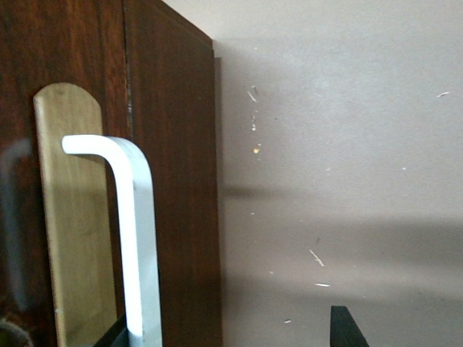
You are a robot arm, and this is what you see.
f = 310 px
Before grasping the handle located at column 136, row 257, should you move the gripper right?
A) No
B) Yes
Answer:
A) No
